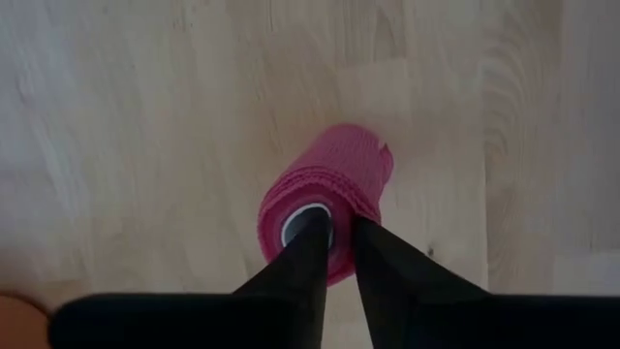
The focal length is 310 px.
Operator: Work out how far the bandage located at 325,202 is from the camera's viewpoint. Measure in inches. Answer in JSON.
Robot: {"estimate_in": 4.1}
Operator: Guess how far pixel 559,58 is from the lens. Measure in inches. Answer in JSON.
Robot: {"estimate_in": 7.3}
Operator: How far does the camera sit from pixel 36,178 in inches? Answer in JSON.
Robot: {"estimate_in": 9.2}
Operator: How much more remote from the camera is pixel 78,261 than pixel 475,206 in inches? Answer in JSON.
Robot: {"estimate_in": 1.4}
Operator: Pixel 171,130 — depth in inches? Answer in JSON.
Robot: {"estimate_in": 8.5}
